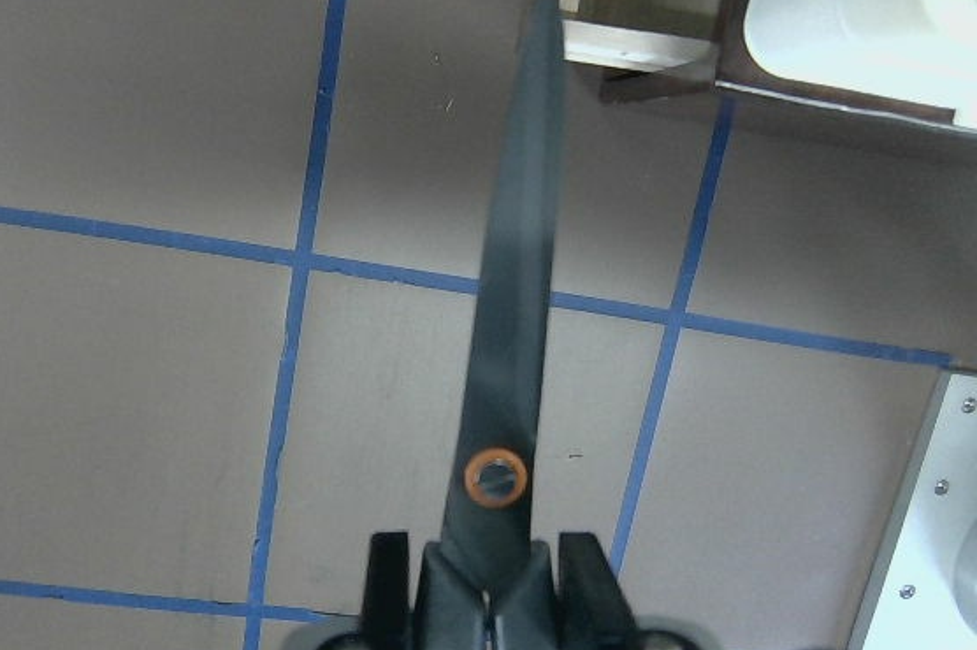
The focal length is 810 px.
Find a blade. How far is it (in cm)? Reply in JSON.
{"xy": [482, 540], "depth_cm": 14.3}
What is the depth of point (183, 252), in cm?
48.3
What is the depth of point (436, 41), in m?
0.47
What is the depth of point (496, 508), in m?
0.14
